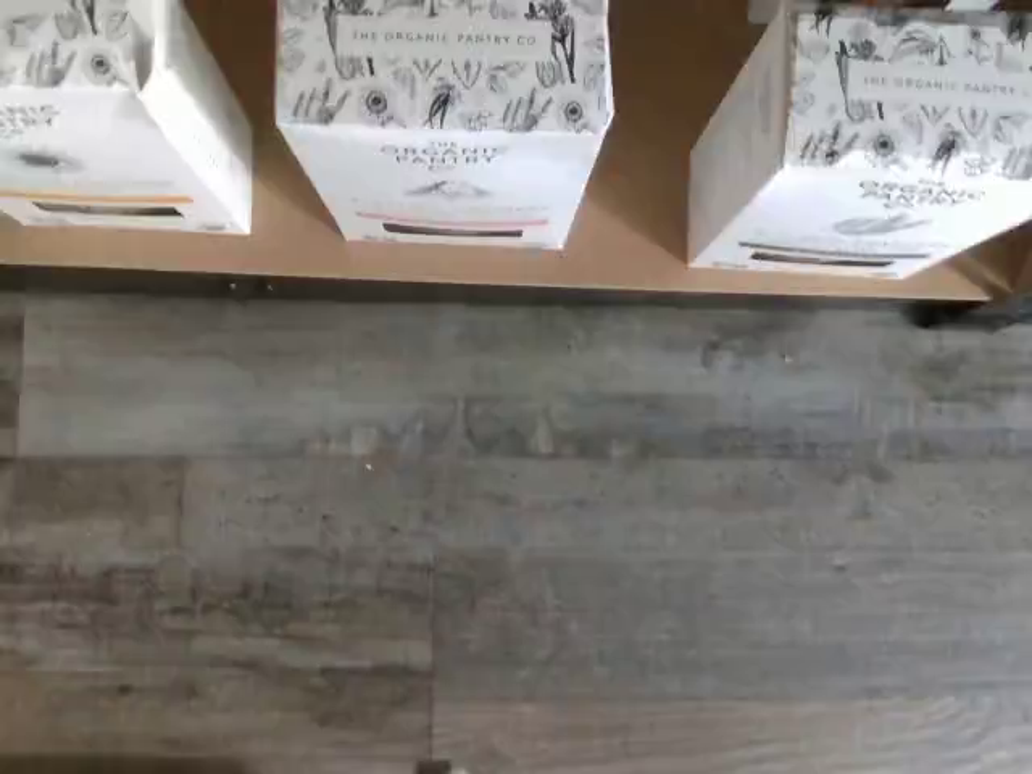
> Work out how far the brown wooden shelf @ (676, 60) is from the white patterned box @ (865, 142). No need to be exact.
roughly 215 mm
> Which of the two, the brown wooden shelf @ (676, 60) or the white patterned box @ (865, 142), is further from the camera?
the brown wooden shelf
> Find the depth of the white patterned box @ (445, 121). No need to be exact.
roughly 354 mm
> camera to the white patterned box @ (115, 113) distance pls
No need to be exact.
roughly 366 mm
